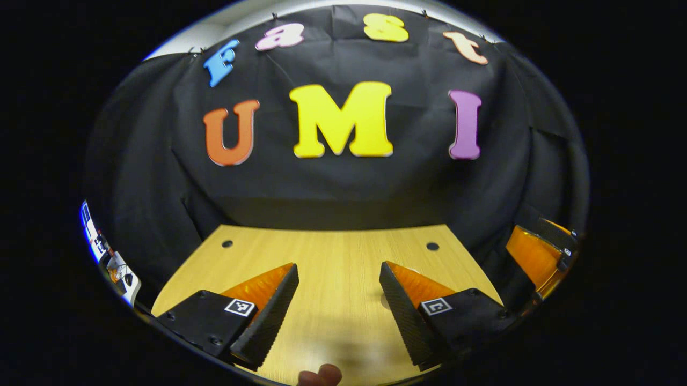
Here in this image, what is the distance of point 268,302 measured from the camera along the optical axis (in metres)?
0.075

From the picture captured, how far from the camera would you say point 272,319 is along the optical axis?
0.220 ft

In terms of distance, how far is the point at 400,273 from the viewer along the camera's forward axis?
116 millimetres

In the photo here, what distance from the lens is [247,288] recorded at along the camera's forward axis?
87 mm

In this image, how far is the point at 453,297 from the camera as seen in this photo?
0.205 ft

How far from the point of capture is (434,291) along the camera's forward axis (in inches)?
3.18

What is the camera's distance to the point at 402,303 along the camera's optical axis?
79 mm

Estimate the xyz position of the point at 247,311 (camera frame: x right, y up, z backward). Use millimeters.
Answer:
(-45, -62, -55)

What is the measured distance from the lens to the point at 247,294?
0.079m

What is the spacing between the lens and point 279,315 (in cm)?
7.9
